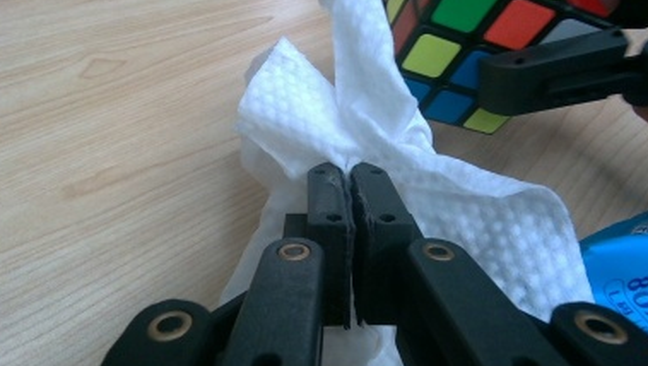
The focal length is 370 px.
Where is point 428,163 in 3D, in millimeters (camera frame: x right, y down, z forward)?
(30, -6, 108)

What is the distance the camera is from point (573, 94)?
11.8 cm

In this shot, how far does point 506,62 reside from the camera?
0.384ft

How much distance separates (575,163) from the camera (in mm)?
224

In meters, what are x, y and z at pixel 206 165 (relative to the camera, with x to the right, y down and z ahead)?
(-0.050, -0.008, 0.154)

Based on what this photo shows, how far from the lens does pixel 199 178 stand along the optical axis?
15.0 cm

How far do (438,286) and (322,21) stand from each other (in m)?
0.211

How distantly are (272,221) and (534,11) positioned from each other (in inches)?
3.85

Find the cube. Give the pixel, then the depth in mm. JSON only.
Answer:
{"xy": [460, 28], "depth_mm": 115}

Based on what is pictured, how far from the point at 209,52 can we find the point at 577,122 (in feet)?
0.774

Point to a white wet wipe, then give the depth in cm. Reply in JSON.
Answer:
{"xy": [324, 113], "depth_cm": 11.0}

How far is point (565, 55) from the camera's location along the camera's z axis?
4.39 inches

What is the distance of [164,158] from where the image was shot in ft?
0.493

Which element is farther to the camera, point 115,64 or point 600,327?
point 115,64

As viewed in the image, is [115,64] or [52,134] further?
[115,64]

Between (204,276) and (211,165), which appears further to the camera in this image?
(211,165)

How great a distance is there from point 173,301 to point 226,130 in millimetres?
116

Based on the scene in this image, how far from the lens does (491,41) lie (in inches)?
4.63

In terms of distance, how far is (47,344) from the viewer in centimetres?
10.6
